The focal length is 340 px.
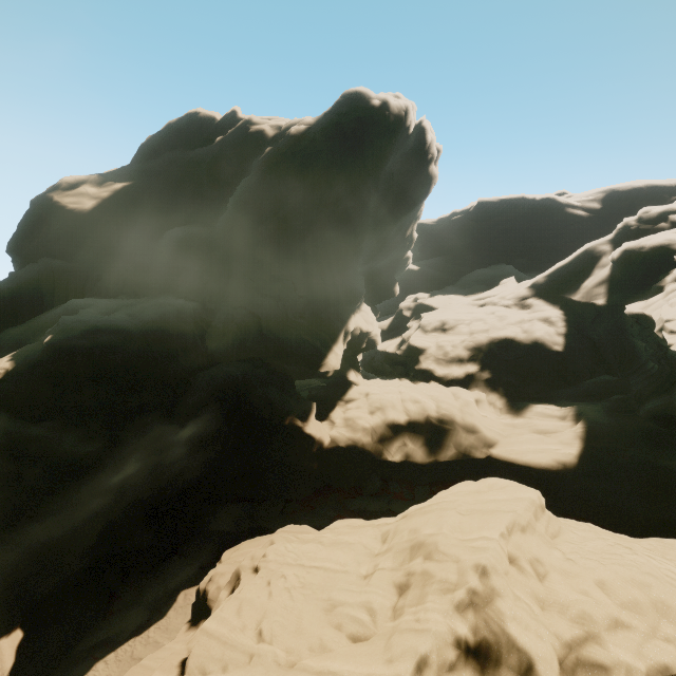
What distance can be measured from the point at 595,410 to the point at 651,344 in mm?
5433

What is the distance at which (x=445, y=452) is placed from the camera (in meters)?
24.0

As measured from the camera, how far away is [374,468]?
81.6ft

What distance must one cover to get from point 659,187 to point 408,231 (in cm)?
4377

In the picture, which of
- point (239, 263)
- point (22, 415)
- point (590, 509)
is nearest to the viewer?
point (22, 415)

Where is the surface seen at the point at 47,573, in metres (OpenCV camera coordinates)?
(-12.36, 9.98, 14.36)

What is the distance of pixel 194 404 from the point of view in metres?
21.2

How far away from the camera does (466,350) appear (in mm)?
31188

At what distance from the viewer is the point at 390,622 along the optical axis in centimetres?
843

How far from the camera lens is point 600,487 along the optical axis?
19844 millimetres

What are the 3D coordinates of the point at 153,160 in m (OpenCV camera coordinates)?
(-21.16, -20.44, 38.81)

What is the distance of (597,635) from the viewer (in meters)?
7.46

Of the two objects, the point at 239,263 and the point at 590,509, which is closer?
the point at 590,509

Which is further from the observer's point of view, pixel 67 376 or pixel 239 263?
pixel 239 263

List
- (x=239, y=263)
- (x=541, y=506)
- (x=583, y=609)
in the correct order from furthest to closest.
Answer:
(x=239, y=263) > (x=541, y=506) > (x=583, y=609)

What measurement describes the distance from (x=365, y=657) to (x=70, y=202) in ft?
133

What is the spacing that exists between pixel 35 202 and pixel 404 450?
4087 centimetres

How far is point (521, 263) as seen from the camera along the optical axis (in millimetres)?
52906

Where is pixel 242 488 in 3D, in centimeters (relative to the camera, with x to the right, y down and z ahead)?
(-641, 1010, 2267)

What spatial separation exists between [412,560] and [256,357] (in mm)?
18684

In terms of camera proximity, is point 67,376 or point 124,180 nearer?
point 67,376

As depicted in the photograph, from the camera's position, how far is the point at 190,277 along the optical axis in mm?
31250

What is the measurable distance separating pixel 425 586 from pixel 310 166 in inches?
1107
